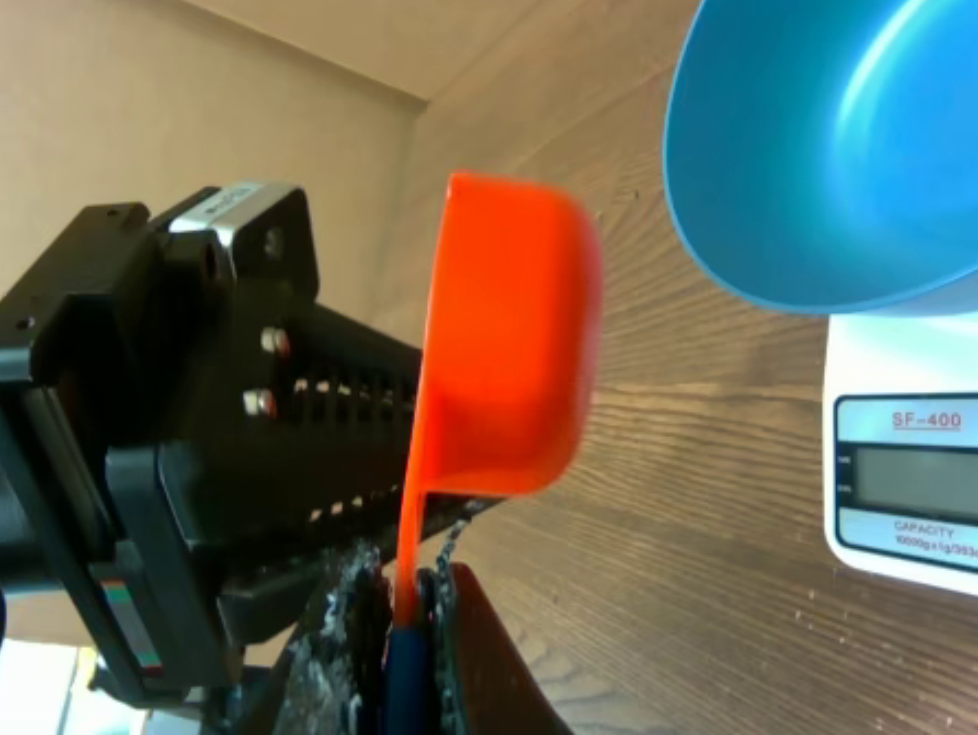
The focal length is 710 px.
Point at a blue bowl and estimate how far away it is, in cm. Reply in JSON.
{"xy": [897, 141], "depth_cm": 24.9}
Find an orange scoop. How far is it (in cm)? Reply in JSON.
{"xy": [518, 270], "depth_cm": 11.9}
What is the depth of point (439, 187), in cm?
78.6
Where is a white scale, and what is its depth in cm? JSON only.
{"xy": [976, 402], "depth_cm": 22.1}
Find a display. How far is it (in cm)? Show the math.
Location: (950, 483)
Opposite edges: (933, 512), (939, 453)
Span in pixels = sqrt((939 - 933)^2 + (512 - 453)^2) = 59 px
Real span ≈ 1.9 cm
Distance = focal length * real span / span in pixels = 710 * 1.9 / 59 = 22.9 cm
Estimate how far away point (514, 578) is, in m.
0.484
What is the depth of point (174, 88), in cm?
80.8
